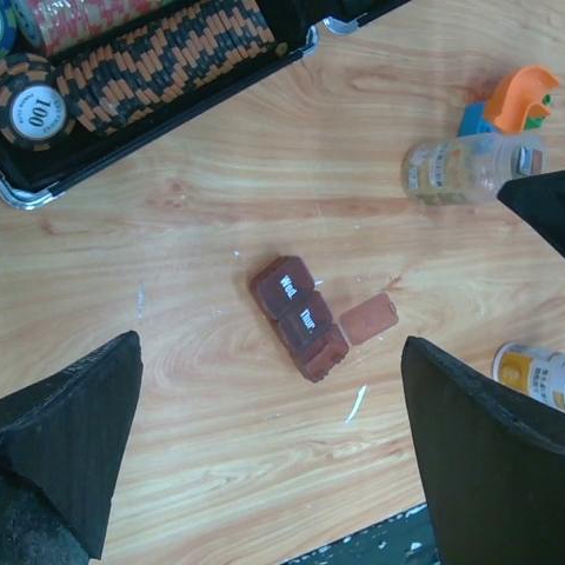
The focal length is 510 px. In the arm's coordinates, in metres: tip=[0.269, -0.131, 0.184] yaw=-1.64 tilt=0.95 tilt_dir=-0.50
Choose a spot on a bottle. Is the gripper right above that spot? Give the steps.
Bottle: pixel (563, 379)
Where the gripper would land: (122, 299)
Gap right in the picture ~ 0.356 m
Gap up in the picture ~ -0.077 m
Picture right, in the arm's axes = (cos(yaw), sin(yaw)) = (cos(-1.64), sin(-1.64)) = (-0.069, -0.998)
Picture up, in the arm's axes = (-sin(yaw), cos(yaw)) = (0.998, -0.069)
Move = gap right * picture right + gap up * picture up = 0.356 * (-0.069, -0.998) + (-0.077) * (0.998, -0.069) = (-0.101, -0.350) m
Target = tip + move = (0.269, -0.131) + (-0.101, -0.350) = (0.168, -0.481) m
Distance to move = sqrt((-0.101)**2 + (-0.350)**2) = 0.364 m
Lined up (within 0.02 m)? 0.364 >= 0.02, so no
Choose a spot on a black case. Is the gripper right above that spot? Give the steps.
Black case: pixel (30, 177)
Where the gripper would land: (122, 299)
Gap right in the picture ~ -0.053 m
Gap up in the picture ~ 0.064 m
Picture right, in the arm's axes = (cos(yaw), sin(yaw)) = (cos(-1.64), sin(-1.64)) = (-0.069, -0.998)
Picture up, in the arm's axes = (-sin(yaw), cos(yaw)) = (0.998, -0.069)
Move = gap right * picture right + gap up * picture up = -0.053 * (-0.069, -0.998) + 0.064 * (0.998, -0.069) = (0.068, 0.048) m
Target = tip + move = (0.269, -0.131) + (0.068, 0.048) = (0.337, -0.083) m
Distance to move = sqrt(0.068**2 + 0.048**2) = 0.083 m
Lined up (within 0.02 m)? 0.083 >= 0.02, so no
